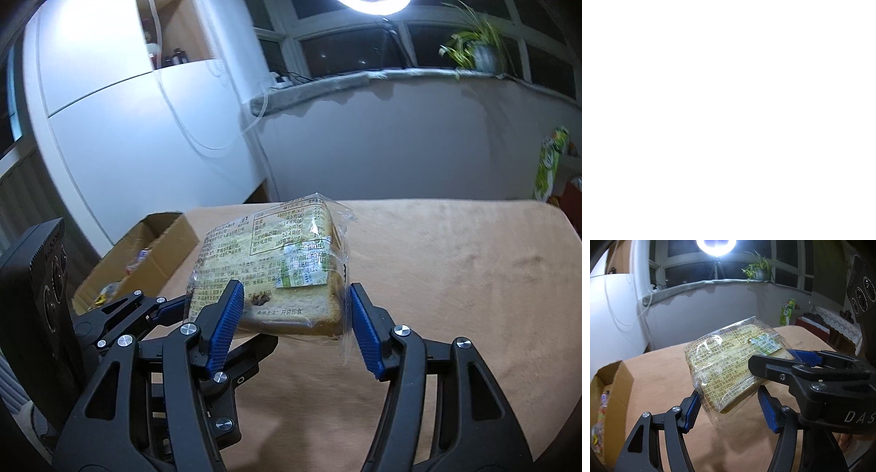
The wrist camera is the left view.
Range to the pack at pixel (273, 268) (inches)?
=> Roughly 4.7in.
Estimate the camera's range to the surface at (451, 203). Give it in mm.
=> Roughly 275mm.
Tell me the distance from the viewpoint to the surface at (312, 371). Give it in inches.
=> Roughly 6.5in.
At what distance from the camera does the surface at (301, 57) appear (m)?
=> Roughly 1.125m.
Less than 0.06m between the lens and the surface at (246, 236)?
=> No.
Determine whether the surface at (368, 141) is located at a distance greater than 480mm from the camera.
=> Yes.
